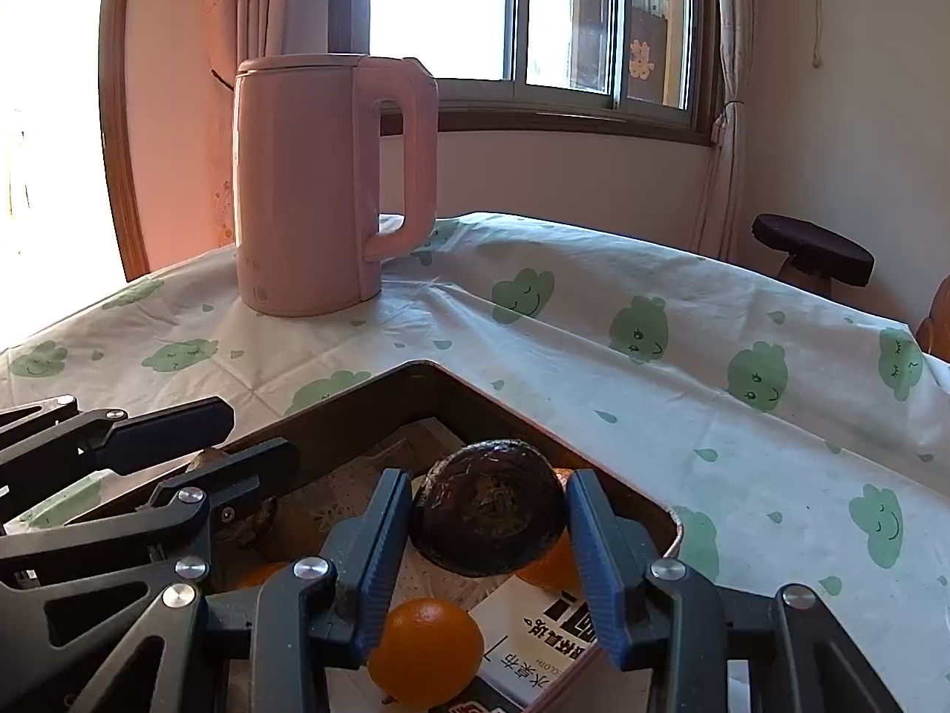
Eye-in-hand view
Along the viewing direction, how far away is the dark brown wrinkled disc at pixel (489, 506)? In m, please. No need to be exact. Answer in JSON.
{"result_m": 0.11}

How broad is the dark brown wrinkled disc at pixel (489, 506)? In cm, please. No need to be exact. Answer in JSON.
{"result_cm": 4}

